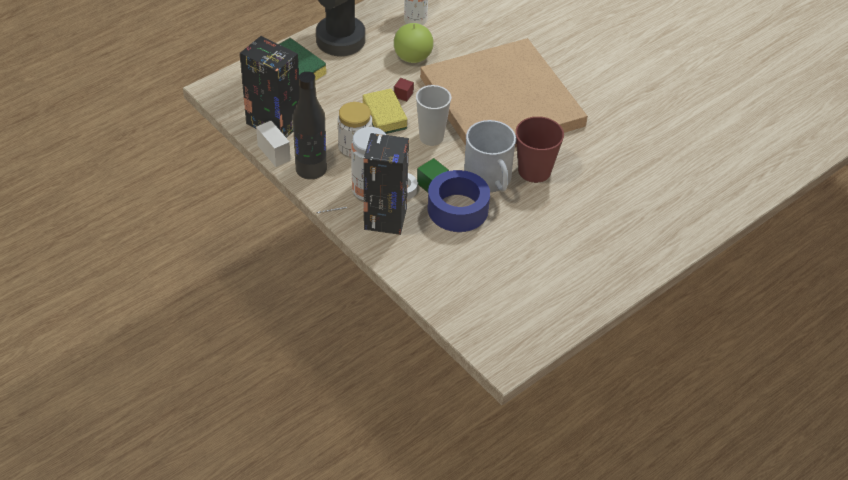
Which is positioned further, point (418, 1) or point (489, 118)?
point (418, 1)

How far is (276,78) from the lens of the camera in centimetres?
241.8

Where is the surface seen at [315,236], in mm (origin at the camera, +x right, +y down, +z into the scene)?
(-283, -9, 3395)

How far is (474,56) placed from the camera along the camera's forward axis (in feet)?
8.811

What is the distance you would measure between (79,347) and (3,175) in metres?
0.646

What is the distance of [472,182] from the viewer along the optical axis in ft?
7.947

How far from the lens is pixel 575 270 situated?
234.5 cm

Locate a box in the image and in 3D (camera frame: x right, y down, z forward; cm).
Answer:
(385, 183), at (-6.8, -9.9, 229.4)

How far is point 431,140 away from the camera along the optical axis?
8.316ft

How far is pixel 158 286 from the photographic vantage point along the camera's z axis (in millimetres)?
3266

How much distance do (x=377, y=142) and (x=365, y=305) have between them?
1022 mm

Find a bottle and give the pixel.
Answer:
(309, 130)

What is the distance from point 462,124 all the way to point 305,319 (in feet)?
2.846

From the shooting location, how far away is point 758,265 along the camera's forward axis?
11.082 feet

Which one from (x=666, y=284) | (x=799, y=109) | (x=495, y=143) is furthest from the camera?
(x=799, y=109)

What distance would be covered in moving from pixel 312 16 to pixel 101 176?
0.880m

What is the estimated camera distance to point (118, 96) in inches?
146.77

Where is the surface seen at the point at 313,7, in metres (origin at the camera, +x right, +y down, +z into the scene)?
(-0.341, -0.718, 4.026)

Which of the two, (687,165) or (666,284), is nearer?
(666,284)
